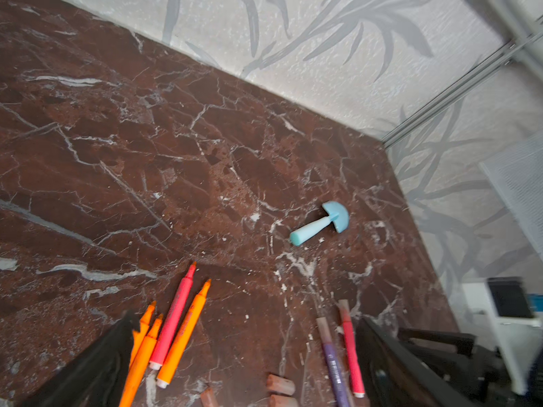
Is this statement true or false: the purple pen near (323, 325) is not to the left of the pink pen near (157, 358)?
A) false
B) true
B)
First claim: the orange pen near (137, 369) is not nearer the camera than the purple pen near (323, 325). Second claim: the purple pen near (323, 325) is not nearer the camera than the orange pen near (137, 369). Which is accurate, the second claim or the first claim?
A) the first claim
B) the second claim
B)
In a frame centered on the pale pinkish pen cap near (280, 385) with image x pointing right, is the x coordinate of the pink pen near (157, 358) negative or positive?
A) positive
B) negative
B)
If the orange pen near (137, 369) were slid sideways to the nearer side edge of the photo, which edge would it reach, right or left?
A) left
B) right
A)
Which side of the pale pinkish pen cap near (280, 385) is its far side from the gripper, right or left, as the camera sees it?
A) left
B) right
B)
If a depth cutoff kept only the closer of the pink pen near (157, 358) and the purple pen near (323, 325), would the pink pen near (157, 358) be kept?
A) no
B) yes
B)
